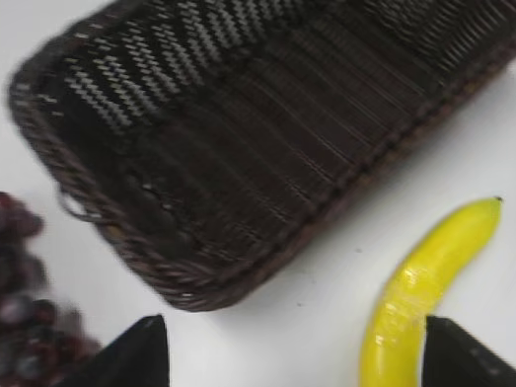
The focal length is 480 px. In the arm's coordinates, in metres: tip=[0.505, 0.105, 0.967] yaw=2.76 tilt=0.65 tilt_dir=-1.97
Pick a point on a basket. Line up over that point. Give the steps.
Basket: at (197, 281)
Spot straight below the gripper: (285, 364)
Offset right in the image ≈ -0.045 m
Offset up in the image ≈ 0.038 m
Image right, in the arm's axes = (cos(yaw), sin(yaw)) = (cos(2.76), sin(2.76)) = (-0.928, 0.372)
Image up, in the arm's axes = (-sin(yaw), cos(yaw)) = (-0.372, -0.928)
Move = offset right * image right + offset up * image up = -0.045 * (-0.928, 0.372) + 0.038 * (-0.372, -0.928) = (0.028, -0.052) m
New position = tip + move = (0.505, 0.105) + (0.028, -0.052) = (0.533, 0.053) m
Length of the move = sqrt(0.028^2 + (-0.052)^2) = 0.059 m
Already lined up (within 0.02 m)? 0.059 >= 0.02, so no
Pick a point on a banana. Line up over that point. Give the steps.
Banana: at (413, 316)
Spot straight below the gripper: (285, 364)
Offset right in the image ≈ 0.081 m
Offset up in the image ≈ 0.031 m
Image right, in the arm's axes = (cos(yaw), sin(yaw)) = (cos(2.76), sin(2.76)) = (-0.928, 0.372)
Image up, in the arm's axes = (-sin(yaw), cos(yaw)) = (-0.372, -0.928)
Move = offset right * image right + offset up * image up = 0.081 * (-0.928, 0.372) + 0.031 * (-0.372, -0.928) = (-0.087, 0.001) m
New position = tip + move = (0.505, 0.105) + (-0.087, 0.001) = (0.418, 0.106) m
Length of the move = sqrt((-0.087)^2 + 0.001^2) = 0.087 m
Already lined up (within 0.02 m)? 0.087 >= 0.02, so no
